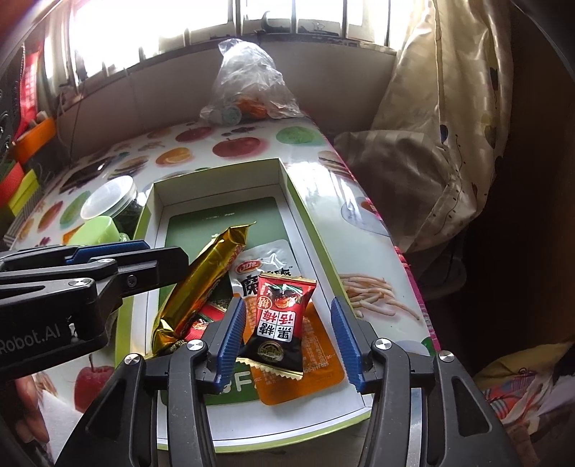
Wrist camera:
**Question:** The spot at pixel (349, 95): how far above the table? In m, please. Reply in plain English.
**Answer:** It's 0.039 m up.

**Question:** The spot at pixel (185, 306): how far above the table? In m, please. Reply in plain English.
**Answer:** Its height is 0.020 m.

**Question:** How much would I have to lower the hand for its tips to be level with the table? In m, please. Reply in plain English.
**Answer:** The drop is 0.024 m.

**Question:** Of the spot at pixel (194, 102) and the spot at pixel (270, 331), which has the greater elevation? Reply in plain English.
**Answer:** The spot at pixel (194, 102) is higher.

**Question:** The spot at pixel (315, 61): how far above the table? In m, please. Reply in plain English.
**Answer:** Its height is 0.135 m.

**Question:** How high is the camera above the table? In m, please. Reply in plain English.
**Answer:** The camera is at 0.145 m.

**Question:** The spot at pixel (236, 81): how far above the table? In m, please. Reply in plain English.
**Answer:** Its height is 0.099 m.

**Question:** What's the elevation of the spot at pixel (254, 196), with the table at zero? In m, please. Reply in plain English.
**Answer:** It's 0.000 m up.

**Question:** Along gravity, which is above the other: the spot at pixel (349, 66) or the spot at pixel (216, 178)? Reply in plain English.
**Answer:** It's the spot at pixel (349, 66).

